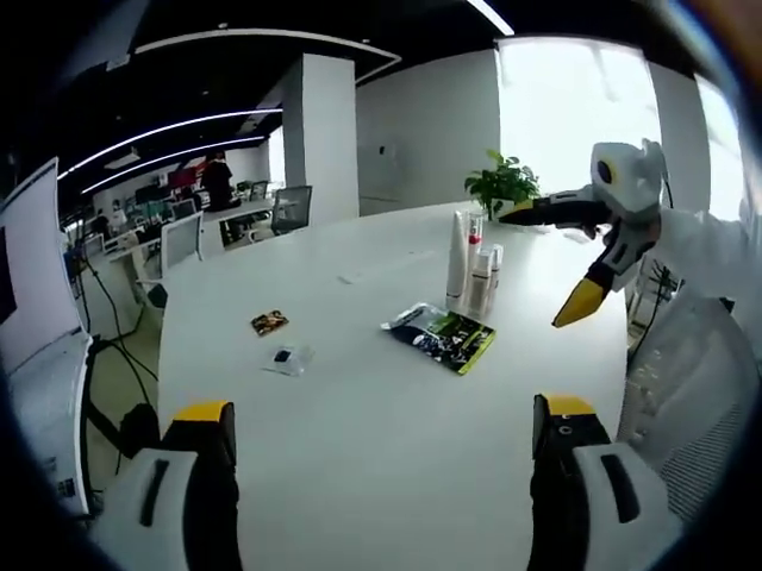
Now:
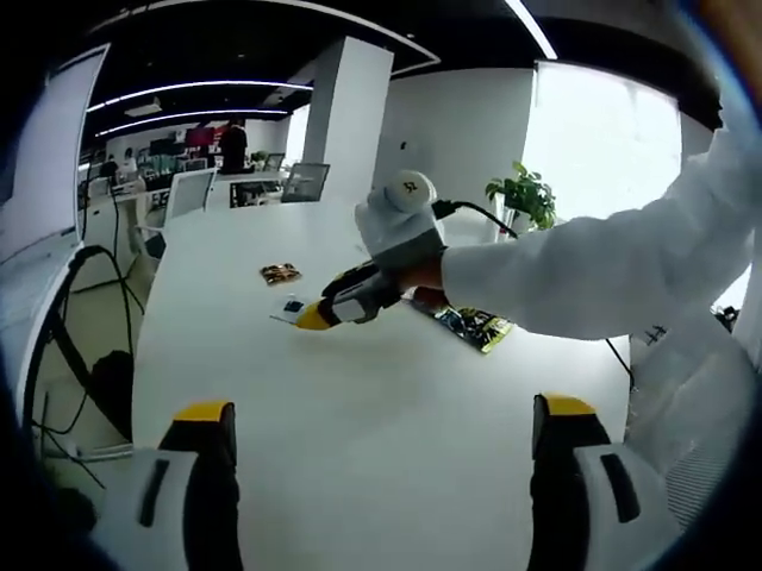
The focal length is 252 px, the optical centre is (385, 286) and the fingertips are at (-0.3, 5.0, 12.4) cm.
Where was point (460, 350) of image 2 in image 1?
[439, 374]
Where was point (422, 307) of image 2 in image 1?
[402, 335]
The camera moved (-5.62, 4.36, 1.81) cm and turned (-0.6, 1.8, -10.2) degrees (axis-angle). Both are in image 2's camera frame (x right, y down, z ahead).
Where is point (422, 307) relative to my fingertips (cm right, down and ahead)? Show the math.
Same point in image 1: (402, 335)
Lens distortion: small
Corrected for the turn = (402, 335) rotated by (0.6, -1.8, 10.2) degrees = (385, 334)
Disparity in x = 385 - 422 = -37 px
Pixels from centre = 385 - 385 = 0 px
Depth = (focal length × move right - pixels from centre × move ahead) / disparity = (252 × (-5.62) - 0 × 1.81) / (-37) = (-1416.24 - 0) / (-37) = -1416.24 / (-37) = 38.3 cm
Right of the camera = (x - centre x) × depth / focal length = (422 - 385) × 38.3 / 252 = 5.6 cm
Down from the camera = (y - centre y) × depth / focal length = (307 - 286) × 38.3 / 252 = 3.2 cm
Offset = (right, down, depth) - fingertips = (5.6, 3.2, 38.3) - (-0.3, 5.0, 12.4) = (5.9, -1.8, 25.9) cm
Between the fingers? no
